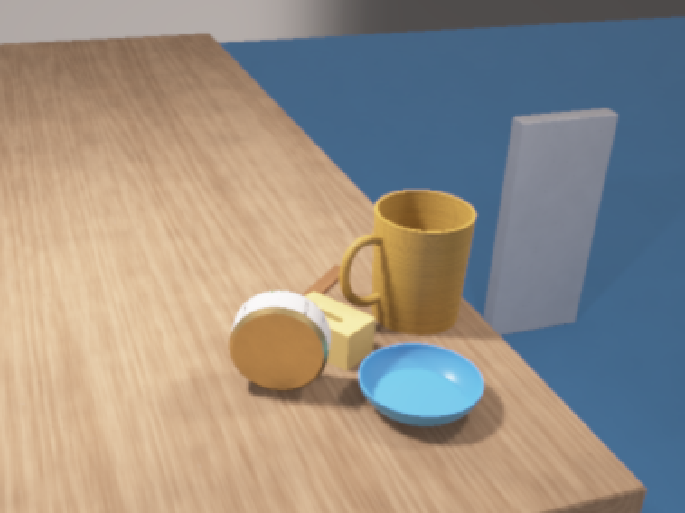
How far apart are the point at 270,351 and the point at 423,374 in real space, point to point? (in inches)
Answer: 5.7 inches
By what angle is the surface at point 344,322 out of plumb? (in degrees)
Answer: 86°
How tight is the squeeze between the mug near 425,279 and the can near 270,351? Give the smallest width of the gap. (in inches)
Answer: 2.8 inches
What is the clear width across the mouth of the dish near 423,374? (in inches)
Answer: 4.1 inches
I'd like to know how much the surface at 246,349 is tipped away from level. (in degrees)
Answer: 90°
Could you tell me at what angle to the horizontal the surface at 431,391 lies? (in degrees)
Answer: 0°
